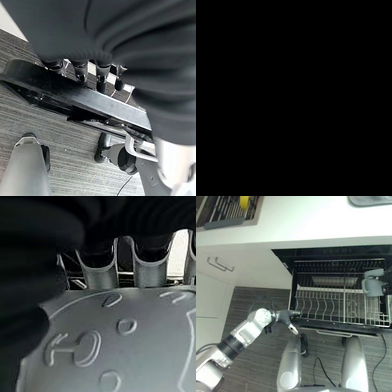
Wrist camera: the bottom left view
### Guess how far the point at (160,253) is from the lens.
5.2 in

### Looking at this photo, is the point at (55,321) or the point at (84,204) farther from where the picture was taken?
the point at (55,321)

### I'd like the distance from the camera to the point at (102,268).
5.7 in

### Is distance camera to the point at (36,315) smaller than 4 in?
yes

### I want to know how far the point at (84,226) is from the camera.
2.7 in

